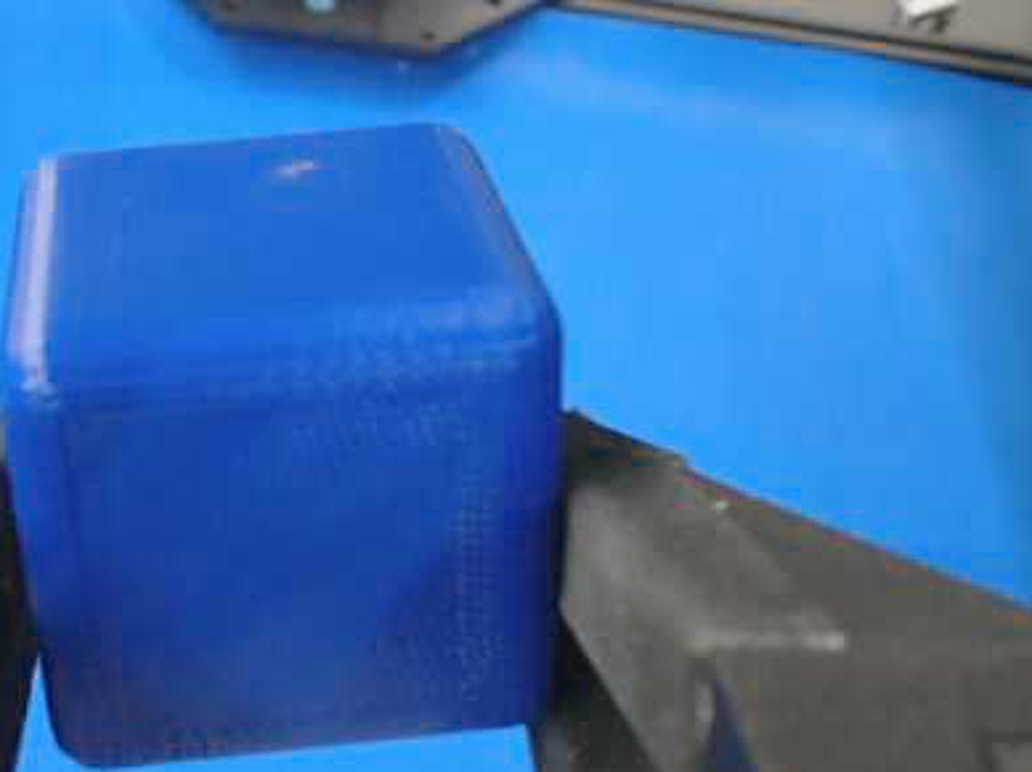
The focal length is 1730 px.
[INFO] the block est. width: 38 mm
